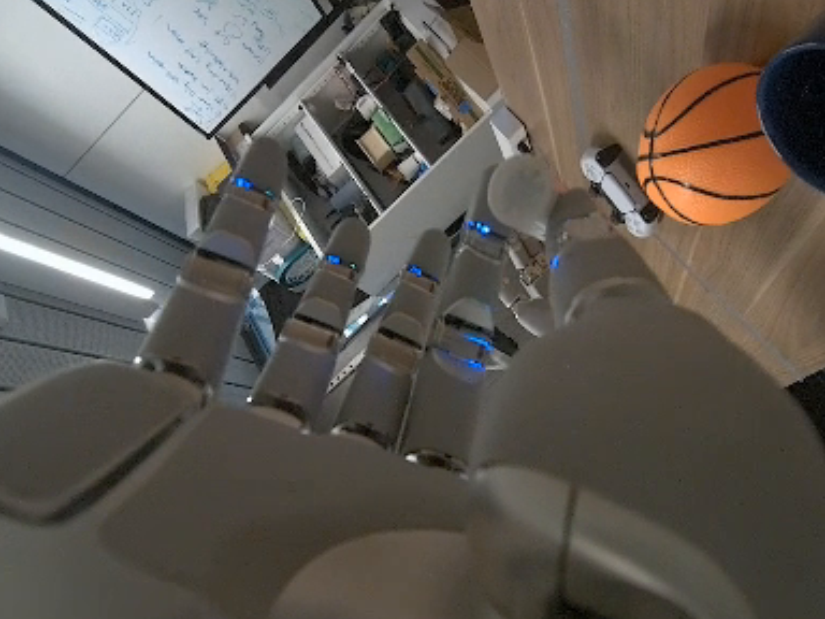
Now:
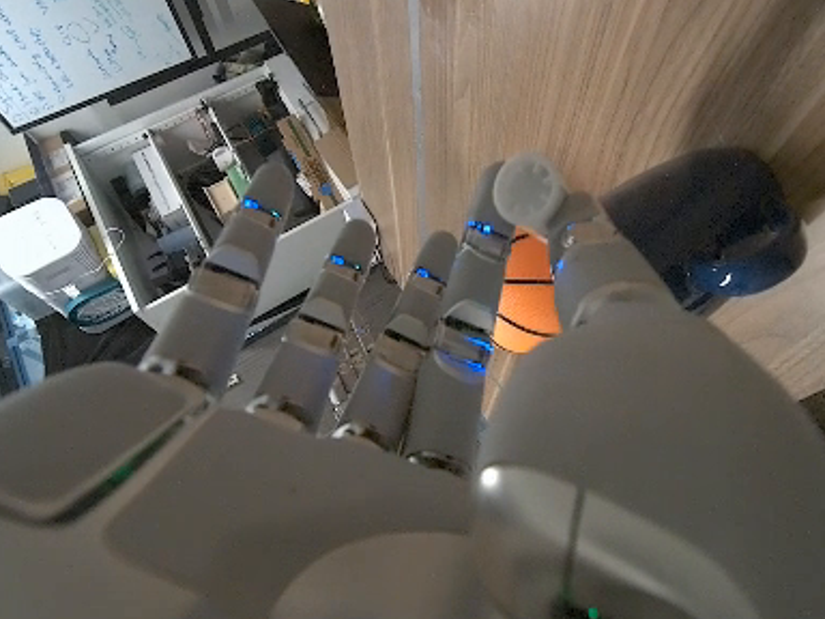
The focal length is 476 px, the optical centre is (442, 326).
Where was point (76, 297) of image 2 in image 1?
[282, 264]
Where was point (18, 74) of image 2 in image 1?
[200, 86]
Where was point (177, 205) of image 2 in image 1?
[338, 163]
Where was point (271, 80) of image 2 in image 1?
[393, 11]
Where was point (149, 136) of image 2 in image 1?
[303, 106]
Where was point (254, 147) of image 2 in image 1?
[391, 86]
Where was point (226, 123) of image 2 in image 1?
[362, 70]
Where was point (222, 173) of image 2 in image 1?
[368, 121]
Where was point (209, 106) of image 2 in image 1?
[345, 59]
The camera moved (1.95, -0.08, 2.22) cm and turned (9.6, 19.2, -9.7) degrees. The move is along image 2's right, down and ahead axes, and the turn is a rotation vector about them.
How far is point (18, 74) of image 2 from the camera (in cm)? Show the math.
Same point in image 1: (200, 86)
Lens distortion: small, but non-square pixels can throw off triangulation
Depth by eye: about 174.4 cm
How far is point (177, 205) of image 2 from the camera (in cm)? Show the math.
Same point in image 1: (338, 163)
Lens distortion: small, but non-square pixels can throw off triangulation
Depth by eye: about 213.7 cm
